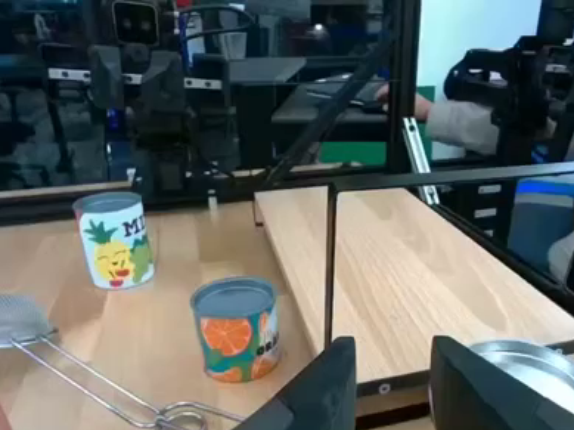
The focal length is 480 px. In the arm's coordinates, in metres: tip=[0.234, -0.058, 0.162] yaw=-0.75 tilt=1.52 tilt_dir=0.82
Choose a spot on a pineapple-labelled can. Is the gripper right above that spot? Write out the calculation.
Pineapple-labelled can: pixel (111, 219)
Spot straight below the gripper: below the image
Error right in the image ≈ -0.238 m
Error up in the image ≈ 0.349 m
Image right, in the arm's axes = (cos(yaw), sin(yaw)) = (cos(-0.75), sin(-0.75)) = (0.732, -0.682)
Image up, in the arm's axes = (-sin(yaw), cos(yaw)) = (0.682, 0.732)
Move = error right × image right + error up × image up = -0.238 × (0.732, -0.682) + 0.349 × (0.682, 0.732) = (0.064, 0.418) m
New position = tip + move = (0.234, -0.058) + (0.064, 0.418) = (0.298, 0.360) m
Length of the move = √(0.064² + 0.418²) = 0.423 m
Lined up (within 0.02 m)? 0.423 ≥ 0.02, so no
